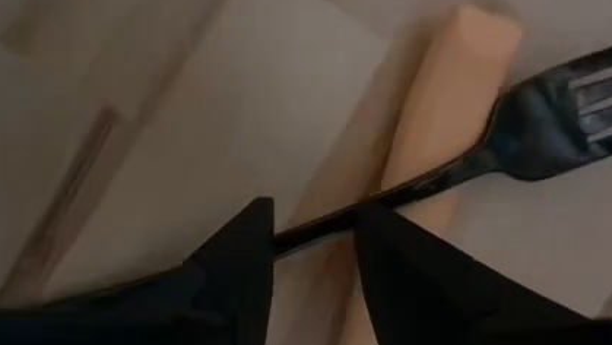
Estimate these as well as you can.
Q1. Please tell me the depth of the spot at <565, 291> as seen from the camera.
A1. Roughly 5.3 in

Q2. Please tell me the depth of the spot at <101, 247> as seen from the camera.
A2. Roughly 4.3 in

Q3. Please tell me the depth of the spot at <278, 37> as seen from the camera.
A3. Roughly 4.4 in

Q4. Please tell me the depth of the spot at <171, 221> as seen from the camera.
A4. Roughly 4.4 in

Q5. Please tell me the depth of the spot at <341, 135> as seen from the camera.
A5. Roughly 4.6 in

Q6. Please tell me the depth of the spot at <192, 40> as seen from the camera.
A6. Roughly 4.2 in

